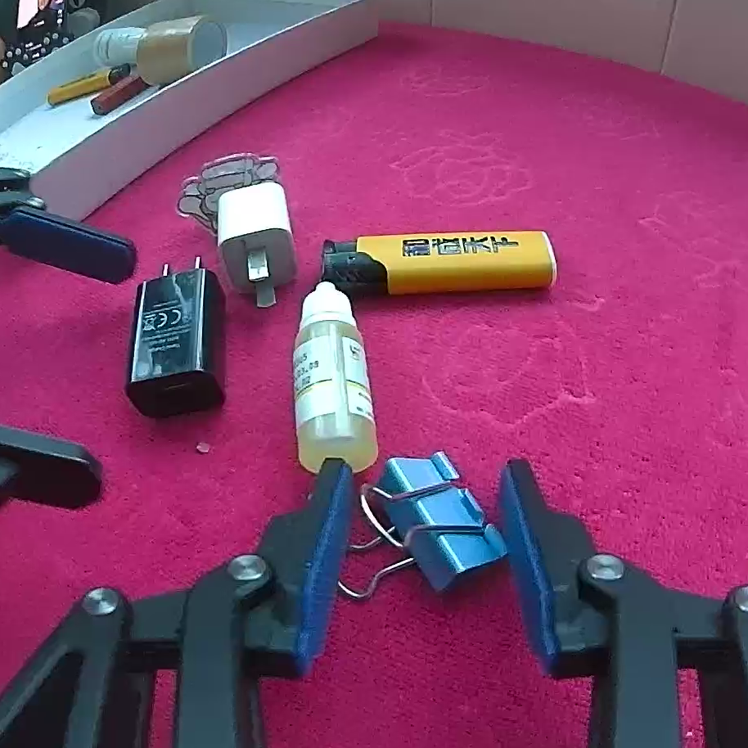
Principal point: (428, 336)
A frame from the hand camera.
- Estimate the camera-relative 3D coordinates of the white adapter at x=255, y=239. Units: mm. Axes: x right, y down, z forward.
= [-56, -32, 156]
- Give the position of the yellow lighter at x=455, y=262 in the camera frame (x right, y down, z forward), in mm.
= [9, -25, 164]
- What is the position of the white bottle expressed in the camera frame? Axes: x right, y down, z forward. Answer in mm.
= [-24, 12, 125]
